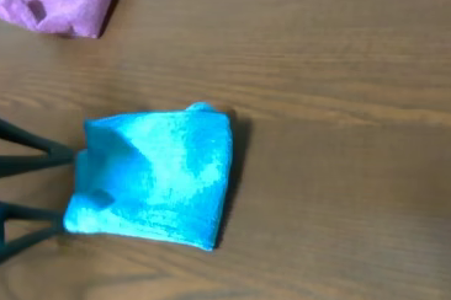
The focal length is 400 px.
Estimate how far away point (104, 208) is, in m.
0.380
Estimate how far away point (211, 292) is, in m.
0.355
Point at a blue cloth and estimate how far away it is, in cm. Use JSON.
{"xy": [154, 159], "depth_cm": 39.1}
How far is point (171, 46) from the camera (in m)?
0.508
